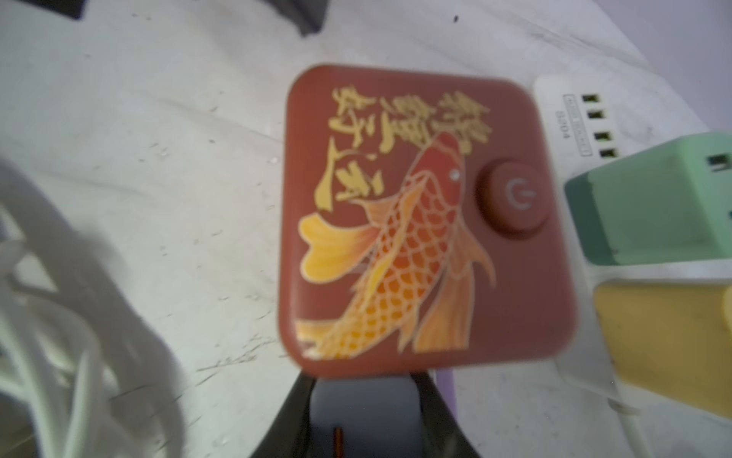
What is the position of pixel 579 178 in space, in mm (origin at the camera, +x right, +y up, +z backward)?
(105, 21, -124)

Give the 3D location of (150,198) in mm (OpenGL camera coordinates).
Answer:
(-103, 12, -126)

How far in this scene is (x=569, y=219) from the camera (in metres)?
0.127

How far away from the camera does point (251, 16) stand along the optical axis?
15.5cm

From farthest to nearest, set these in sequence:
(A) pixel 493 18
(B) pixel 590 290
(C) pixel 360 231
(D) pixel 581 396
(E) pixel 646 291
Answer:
(A) pixel 493 18 → (D) pixel 581 396 → (B) pixel 590 290 → (E) pixel 646 291 → (C) pixel 360 231

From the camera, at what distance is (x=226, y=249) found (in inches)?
5.01

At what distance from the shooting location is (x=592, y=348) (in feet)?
0.400

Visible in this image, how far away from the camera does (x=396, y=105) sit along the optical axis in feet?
0.199

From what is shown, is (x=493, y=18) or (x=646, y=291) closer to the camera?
(x=646, y=291)

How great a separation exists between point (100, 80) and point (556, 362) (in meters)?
0.284

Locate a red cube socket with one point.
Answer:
[416,221]

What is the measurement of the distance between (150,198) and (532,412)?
223 mm

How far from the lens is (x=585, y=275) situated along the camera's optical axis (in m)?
0.123

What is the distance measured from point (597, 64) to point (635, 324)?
0.642ft

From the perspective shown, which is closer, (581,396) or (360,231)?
(360,231)

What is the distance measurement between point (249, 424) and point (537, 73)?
267 millimetres

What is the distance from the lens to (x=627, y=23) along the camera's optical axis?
0.221m

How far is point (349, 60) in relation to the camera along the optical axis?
161 mm
